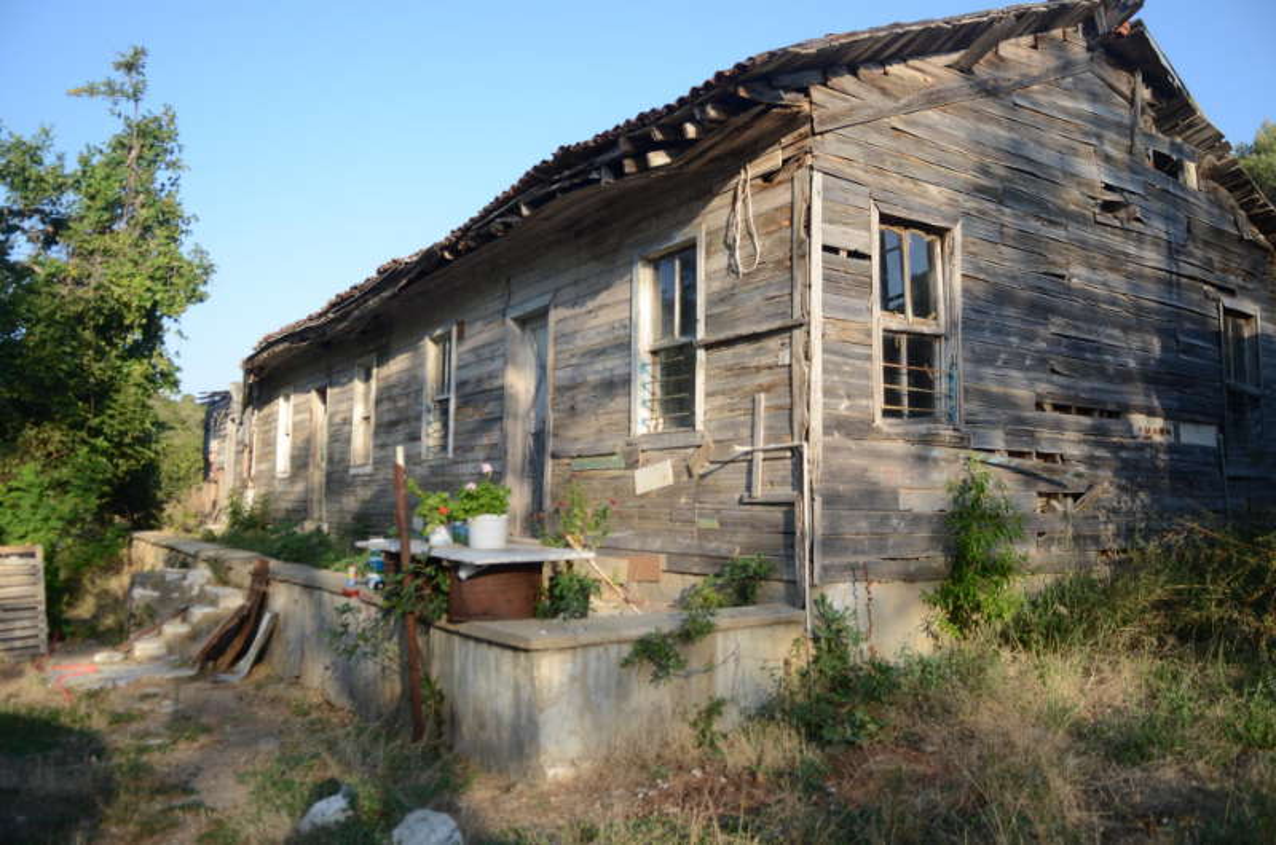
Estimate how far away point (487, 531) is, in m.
5.688
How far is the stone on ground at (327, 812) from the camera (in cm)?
431.2
